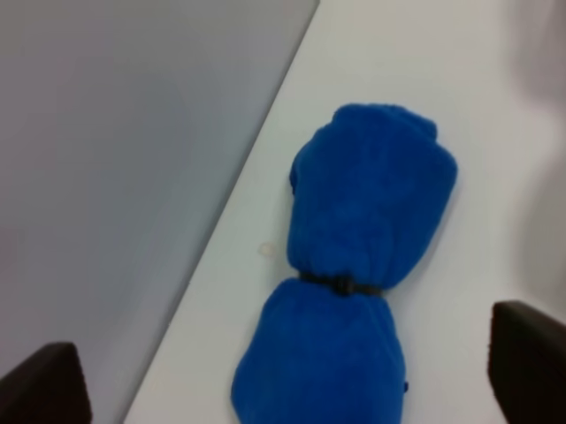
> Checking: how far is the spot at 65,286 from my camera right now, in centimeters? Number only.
24.4
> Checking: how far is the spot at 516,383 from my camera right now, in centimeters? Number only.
10.0
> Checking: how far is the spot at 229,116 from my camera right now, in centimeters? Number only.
29.4
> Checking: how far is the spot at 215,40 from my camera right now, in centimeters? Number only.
26.3
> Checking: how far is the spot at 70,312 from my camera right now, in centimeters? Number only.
25.1
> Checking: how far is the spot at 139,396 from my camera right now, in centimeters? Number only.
31.3
